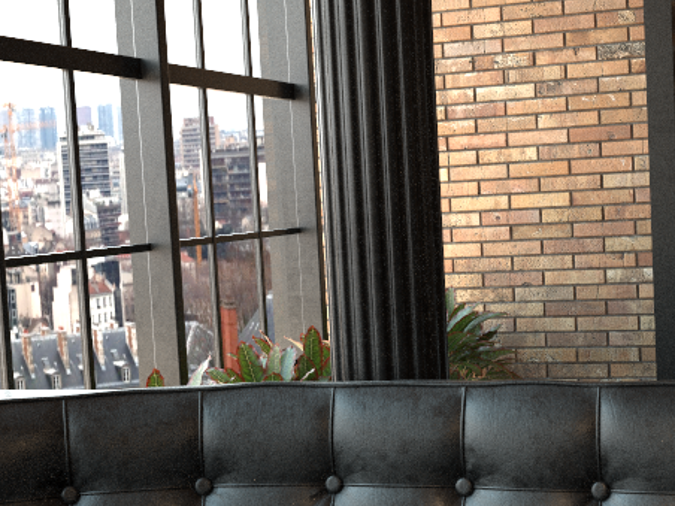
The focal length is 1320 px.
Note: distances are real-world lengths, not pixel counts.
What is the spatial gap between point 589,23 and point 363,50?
4.06 metres

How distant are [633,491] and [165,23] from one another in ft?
9.06

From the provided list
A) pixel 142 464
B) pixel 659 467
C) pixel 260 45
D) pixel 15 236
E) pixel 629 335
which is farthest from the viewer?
pixel 629 335

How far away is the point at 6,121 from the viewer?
338 cm

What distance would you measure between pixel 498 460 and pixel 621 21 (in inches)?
181

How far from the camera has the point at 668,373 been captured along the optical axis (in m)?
5.95

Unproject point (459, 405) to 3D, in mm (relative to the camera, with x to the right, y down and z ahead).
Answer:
(157, 197, 1704)

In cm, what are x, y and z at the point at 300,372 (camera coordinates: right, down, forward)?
(-11, 36, 399)

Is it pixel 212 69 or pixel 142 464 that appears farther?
pixel 212 69

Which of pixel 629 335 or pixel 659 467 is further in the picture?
pixel 629 335

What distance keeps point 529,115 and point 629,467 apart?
462 cm

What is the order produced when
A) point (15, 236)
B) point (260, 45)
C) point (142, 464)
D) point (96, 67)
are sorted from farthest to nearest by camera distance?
1. point (260, 45)
2. point (96, 67)
3. point (15, 236)
4. point (142, 464)

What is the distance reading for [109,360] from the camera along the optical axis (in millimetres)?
3803

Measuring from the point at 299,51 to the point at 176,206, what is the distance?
131cm

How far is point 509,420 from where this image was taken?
5.46ft

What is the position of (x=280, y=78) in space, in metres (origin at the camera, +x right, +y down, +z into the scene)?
(-0.22, -0.66, 5.08)

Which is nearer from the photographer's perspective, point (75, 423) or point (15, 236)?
point (75, 423)

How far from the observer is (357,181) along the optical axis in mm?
2171

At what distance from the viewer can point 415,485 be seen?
5.58 ft

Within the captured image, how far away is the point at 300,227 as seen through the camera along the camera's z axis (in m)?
5.19

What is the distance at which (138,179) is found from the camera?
4004 millimetres

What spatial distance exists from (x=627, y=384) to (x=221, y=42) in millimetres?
3184

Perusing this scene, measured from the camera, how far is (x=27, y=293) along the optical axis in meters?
3.43
